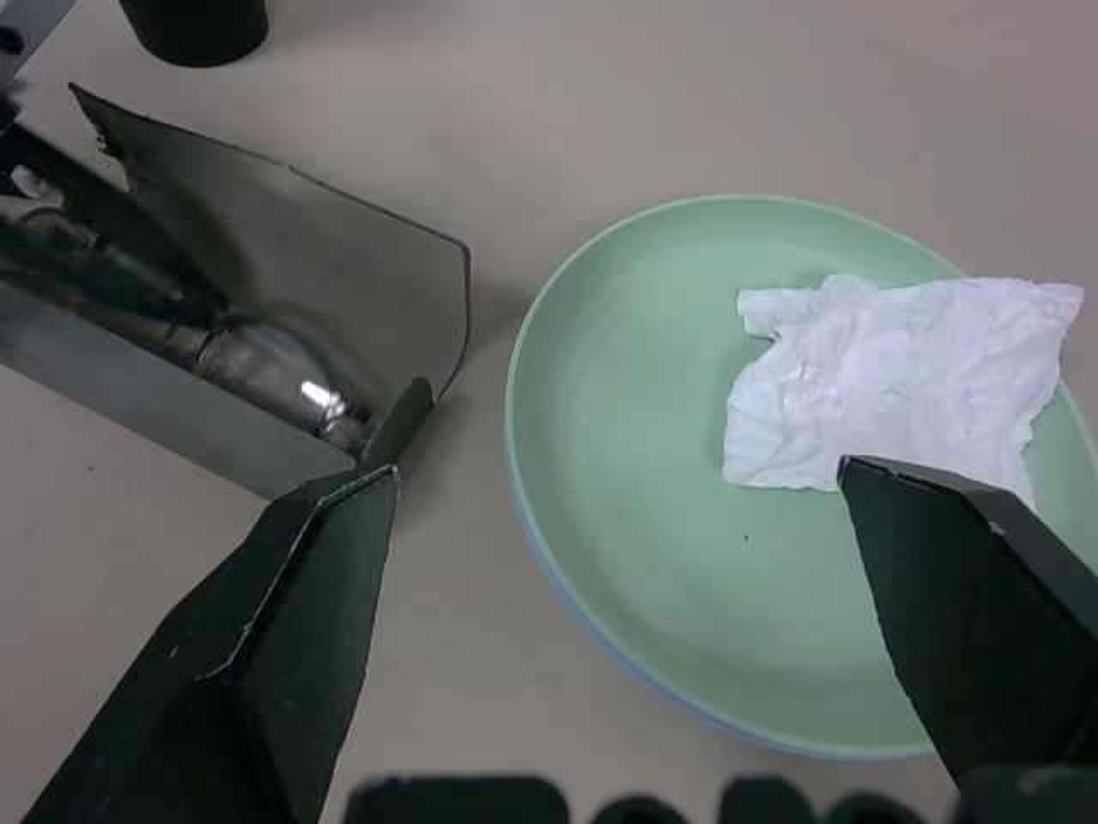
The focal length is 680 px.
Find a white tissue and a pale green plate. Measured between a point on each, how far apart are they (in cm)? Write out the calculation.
White tissue: pixel (935, 373), depth ≈ 23.0 cm
Pale green plate: pixel (726, 591), depth ≈ 20.5 cm
Offset across the image ≈ 10.4 cm
Depth offset = 23.0 - 20.5 = 2.5 cm
Total distance = √(offset across the image² + depth offset²) = √(10.4² + 2.5²) = 10.7 cm
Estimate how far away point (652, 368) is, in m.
0.240
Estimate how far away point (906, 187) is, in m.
0.316
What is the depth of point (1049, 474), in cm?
21.6
